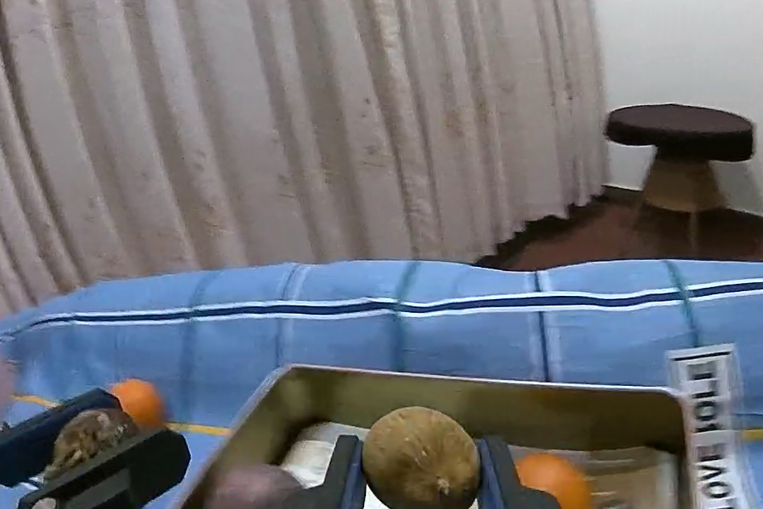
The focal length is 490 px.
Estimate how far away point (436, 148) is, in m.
1.486
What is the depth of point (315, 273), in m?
0.304
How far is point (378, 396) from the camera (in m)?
0.243
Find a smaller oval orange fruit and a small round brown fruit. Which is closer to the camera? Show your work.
Smaller oval orange fruit: at (542, 471), depth ≈ 18.2 cm
Small round brown fruit: at (417, 457), depth ≈ 10.4 cm
Compare the depths: 10.4 < 18.2
Answer: small round brown fruit
